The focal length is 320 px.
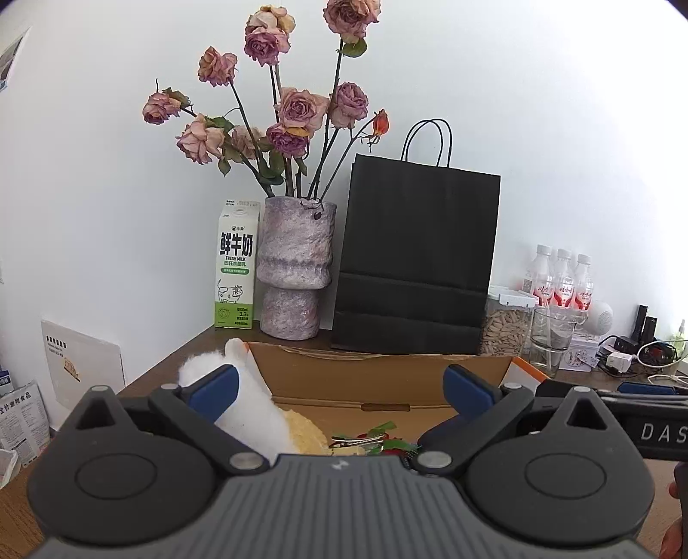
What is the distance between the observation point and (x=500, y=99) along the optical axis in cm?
54.7

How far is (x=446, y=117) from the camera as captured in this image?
56.6 centimetres

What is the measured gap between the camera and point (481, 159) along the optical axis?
575mm

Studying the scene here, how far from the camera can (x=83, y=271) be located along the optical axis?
2.253 feet

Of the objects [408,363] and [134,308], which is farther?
[134,308]

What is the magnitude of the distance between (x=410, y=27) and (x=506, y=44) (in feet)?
0.768

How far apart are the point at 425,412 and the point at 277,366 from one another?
0.594 ft

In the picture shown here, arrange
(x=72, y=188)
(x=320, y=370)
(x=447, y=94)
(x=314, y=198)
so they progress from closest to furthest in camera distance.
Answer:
(x=320, y=370) → (x=314, y=198) → (x=447, y=94) → (x=72, y=188)

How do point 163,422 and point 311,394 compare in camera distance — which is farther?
point 311,394

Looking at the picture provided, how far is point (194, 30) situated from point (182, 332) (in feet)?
2.542

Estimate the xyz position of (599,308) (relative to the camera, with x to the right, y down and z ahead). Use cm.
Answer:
(58.7, 4.6, 55.5)

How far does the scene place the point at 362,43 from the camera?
33.2 cm

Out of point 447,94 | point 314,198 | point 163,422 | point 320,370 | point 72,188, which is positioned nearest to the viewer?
point 163,422

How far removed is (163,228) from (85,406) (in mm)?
693

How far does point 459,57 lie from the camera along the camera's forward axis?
53.6 centimetres

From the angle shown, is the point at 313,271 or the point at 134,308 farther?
the point at 134,308

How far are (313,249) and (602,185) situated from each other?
0.702 meters

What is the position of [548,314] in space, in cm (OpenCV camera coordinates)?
(38.5, 4.9, 50.9)

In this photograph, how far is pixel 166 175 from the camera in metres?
0.629

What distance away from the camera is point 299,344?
21.22 inches

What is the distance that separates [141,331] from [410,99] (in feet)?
2.712

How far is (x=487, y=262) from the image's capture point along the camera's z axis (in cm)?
49.6

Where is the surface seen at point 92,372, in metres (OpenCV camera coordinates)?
(-0.759, 0.258, 0.736)
